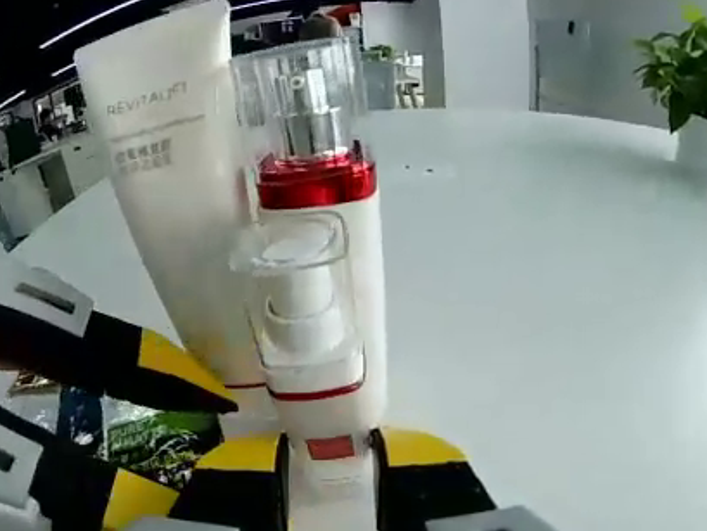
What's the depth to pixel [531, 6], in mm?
~2206 mm
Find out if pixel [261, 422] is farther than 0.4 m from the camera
no
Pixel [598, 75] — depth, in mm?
~1937 mm
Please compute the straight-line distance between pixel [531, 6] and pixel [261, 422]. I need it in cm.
~342.2 cm
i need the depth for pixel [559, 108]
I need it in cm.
~242.8 cm
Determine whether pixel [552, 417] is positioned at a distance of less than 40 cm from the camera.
yes
